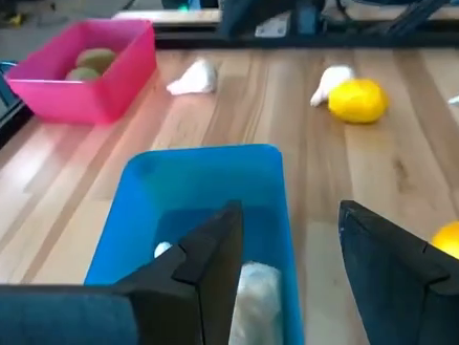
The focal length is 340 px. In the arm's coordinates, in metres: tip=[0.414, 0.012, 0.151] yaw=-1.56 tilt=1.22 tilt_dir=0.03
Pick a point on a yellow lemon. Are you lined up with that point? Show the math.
Yellow lemon: pixel (358, 99)
Spot straight below the gripper: below the picture
Gap right in the picture ≈ 0.089 m
Gap up in the picture ≈ 0.264 m
Picture right, in the arm's axes = (cos(yaw), sin(yaw)) = (cos(-1.56), sin(-1.56)) = (0.011, -1.000)
Picture up, in the arm's axes = (-sin(yaw), cos(yaw)) = (1.000, 0.011)
Move = gap right × picture right + gap up × picture up = 0.089 × (0.011, -1.000) + 0.264 × (1.000, 0.011) = (0.265, -0.086) m
Target = tip + move = (0.414, 0.012) + (0.265, -0.086) = (0.679, -0.074) m
Distance to move = √(0.265² + (-0.086)²) = 0.279 m
Lined up (within 0.02 m)? 0.279 ≥ 0.02, so no
